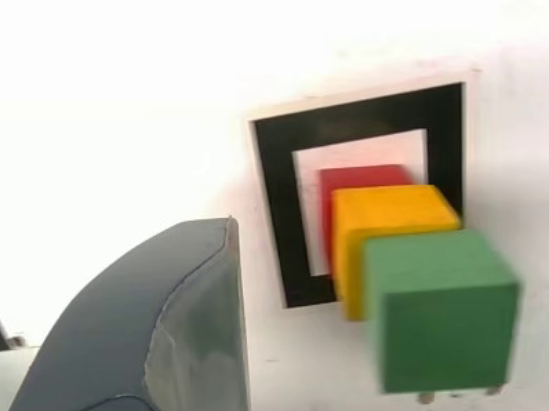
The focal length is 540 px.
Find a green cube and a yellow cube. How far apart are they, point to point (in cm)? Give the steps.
Green cube: pixel (443, 294), depth ≈ 16.0 cm
Yellow cube: pixel (381, 210), depth ≈ 20.3 cm
Difference across the image ≈ 3.1 cm
Depth difference = 20.3 - 16.0 = 4.3 cm
Straight-line distance = √(difference across the image² + depth difference²) = √(3.1² + 4.3²) = 5.3 cm
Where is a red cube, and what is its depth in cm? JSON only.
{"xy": [375, 175], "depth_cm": 26.0}
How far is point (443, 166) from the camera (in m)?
0.260
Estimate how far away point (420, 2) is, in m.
0.227
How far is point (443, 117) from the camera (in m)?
0.249
